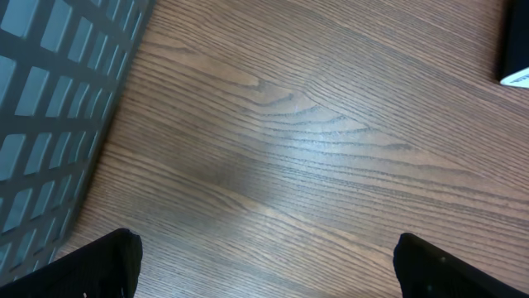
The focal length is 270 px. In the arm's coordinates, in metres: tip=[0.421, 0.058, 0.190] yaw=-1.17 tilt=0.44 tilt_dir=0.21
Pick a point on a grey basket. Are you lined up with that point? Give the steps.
Grey basket: pixel (50, 124)
Going straight down, the gripper lands at: (248, 175)
Gap right in the picture: about -0.123 m
Gap up in the picture: about 0.046 m
Picture right, in the arm's axes = (cos(yaw), sin(yaw)) = (cos(-1.17), sin(-1.17)) = (0.390, -0.921)
Picture up, in the arm's axes = (-sin(yaw), cos(yaw)) = (0.921, 0.390)
Move = gap right * picture right + gap up * picture up = -0.123 * (0.390, -0.921) + 0.046 * (0.921, 0.390) = (-0.006, 0.131) m
Target = tip + move = (0.421, 0.058) + (-0.006, 0.131) = (0.415, 0.189) m
Distance to move = sqrt((-0.006)^2 + 0.131^2) = 0.131 m
Lined up (within 0.02 m)? 0.131 >= 0.02, so no
